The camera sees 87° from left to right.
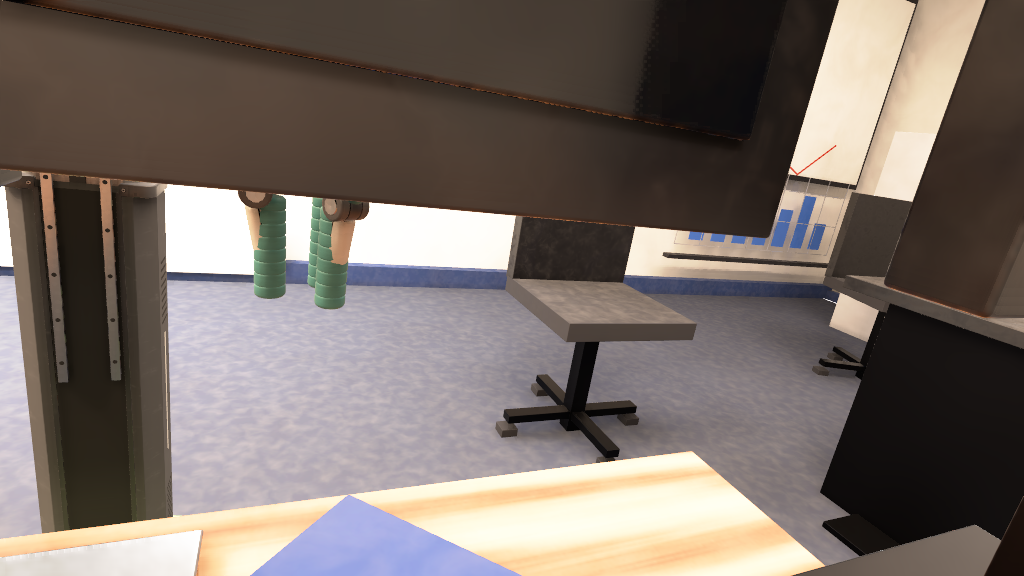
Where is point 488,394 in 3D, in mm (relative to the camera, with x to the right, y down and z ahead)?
(-94, 425, 2150)

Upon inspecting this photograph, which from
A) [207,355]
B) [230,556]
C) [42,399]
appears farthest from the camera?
[207,355]

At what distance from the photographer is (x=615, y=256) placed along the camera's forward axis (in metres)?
2.075

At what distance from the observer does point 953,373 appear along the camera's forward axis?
149.5 centimetres

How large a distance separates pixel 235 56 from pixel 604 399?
7.332ft

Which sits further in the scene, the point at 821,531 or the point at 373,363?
the point at 373,363

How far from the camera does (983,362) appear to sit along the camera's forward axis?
4.703ft

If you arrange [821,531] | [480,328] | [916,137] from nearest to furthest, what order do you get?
[821,531], [480,328], [916,137]

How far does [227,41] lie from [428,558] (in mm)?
298

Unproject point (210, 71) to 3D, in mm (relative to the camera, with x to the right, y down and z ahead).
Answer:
(-81, -58, 145)

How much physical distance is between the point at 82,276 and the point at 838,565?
2.811 feet

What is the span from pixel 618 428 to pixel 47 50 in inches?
81.69

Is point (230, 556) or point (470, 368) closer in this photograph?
point (230, 556)

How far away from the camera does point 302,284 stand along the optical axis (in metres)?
3.060

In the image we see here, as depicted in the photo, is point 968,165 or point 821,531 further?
point 821,531

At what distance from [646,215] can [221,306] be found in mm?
2772

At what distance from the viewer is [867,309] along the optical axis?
3.735 meters

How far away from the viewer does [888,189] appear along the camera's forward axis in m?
3.629

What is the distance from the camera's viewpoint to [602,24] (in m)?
0.176

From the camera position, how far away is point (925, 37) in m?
4.267

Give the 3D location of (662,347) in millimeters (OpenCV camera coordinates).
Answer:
(834, 330, 2988)

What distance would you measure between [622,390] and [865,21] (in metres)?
3.661

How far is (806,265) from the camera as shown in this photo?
14.942 feet
